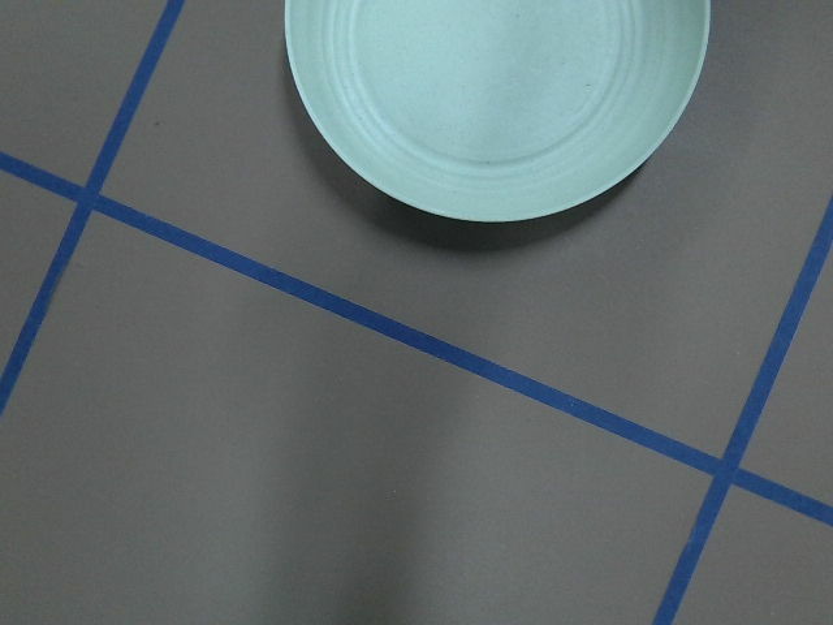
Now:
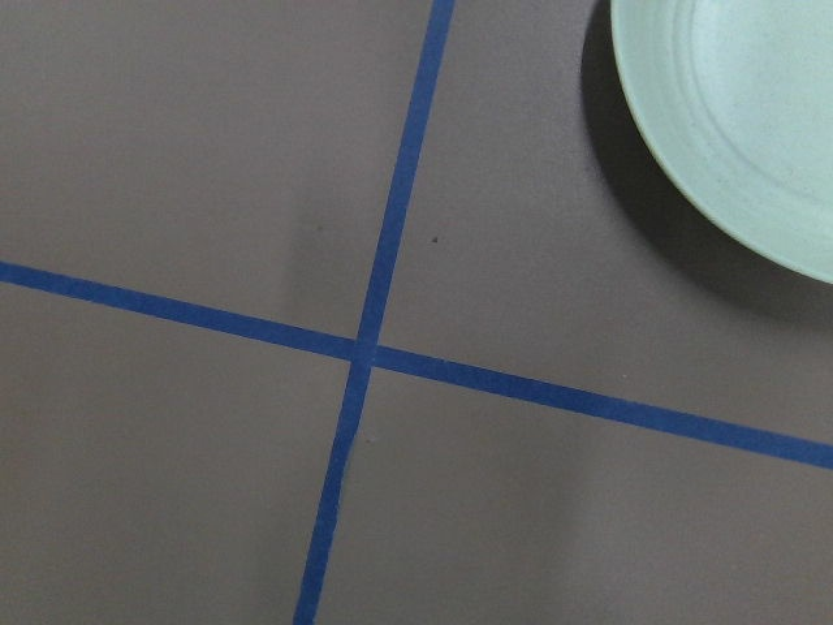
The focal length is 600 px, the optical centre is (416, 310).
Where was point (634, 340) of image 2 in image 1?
[284, 225]
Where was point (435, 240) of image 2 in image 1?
[158, 123]
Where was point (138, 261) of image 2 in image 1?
out of view
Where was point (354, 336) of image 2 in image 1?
[82, 183]
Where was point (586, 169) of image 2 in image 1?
[277, 93]
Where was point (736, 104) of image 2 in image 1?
[384, 66]
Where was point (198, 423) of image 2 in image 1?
out of view
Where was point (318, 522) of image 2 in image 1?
[29, 318]
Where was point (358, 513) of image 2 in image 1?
[60, 317]
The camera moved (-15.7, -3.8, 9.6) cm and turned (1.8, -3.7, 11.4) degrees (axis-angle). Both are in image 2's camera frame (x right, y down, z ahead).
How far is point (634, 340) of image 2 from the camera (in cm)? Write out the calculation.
Match in image 1: (284, 225)
Lens distortion: small
With the camera's turn undone = (284, 225) rotated by (-1.8, 3.7, -11.4) degrees = (312, 268)
Parallax in x = 312 - 634 = -322 px
Pixels from centre = 312 - 416 = -104 px
Depth = (focal length × move right - pixels from centre × move ahead) / parallax = (600 × (-15.7) - (-104) × 9.6) / (-322) = (-9420 - (-998.4)) / (-322) = -8421.6 / (-322) = 26.2 cm
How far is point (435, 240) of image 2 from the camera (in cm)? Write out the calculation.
Match in image 1: (158, 123)
Lens distortion: small
With the camera's turn undone = (158, 123) rotated by (-1.8, 3.7, -11.4) degrees = (176, 197)
Parallax in x = 176 - 435 = -259 px
Pixels from centre = 176 - 416 = -240 px
Depth = (focal length × move right - pixels from centre × move ahead) / parallax = (600 × (-15.7) - (-240) × 9.6) / (-259) = (-9420 - (-2304)) / (-259) = -7116 / (-259) = 27.5 cm
